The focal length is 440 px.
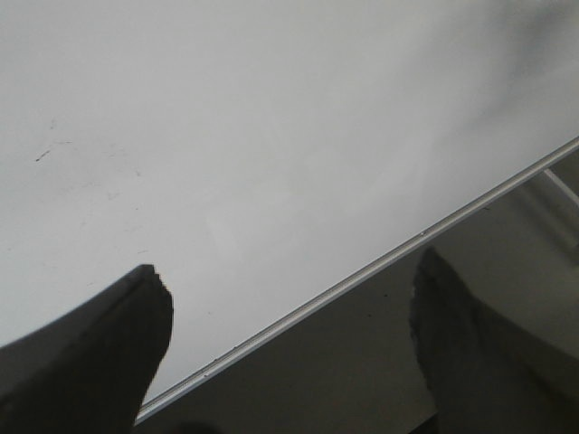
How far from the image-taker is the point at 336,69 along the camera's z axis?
375 millimetres

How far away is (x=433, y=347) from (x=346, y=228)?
351 mm

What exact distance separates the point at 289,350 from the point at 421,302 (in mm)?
1075

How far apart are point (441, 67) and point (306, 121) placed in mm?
145

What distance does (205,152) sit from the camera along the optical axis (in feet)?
1.17

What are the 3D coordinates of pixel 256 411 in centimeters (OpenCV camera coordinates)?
(-8.0, 51.2, 106.3)

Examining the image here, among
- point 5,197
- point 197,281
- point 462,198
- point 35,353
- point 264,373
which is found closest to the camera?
point 35,353

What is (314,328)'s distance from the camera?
1.15 m

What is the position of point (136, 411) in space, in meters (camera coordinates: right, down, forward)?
(-0.036, 0.050, 0.104)

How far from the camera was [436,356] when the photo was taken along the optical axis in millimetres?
104

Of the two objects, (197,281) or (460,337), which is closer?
(460,337)

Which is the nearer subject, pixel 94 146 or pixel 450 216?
pixel 94 146

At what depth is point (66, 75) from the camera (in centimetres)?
29.4

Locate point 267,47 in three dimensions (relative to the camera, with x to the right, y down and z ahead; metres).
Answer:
(-0.018, -0.115, 0.343)

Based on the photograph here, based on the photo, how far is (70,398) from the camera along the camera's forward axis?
7.6cm

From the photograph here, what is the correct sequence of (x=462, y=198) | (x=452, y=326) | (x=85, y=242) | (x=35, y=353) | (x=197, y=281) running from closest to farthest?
1. (x=35, y=353)
2. (x=452, y=326)
3. (x=85, y=242)
4. (x=197, y=281)
5. (x=462, y=198)

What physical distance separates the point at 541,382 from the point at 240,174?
1.061ft

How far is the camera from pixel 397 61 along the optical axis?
0.40 meters

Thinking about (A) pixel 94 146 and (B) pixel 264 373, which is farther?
(B) pixel 264 373

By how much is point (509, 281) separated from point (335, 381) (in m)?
0.52

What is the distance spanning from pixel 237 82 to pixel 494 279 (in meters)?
1.05

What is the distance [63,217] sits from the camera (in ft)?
1.09

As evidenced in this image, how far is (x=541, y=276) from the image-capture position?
3.837 feet
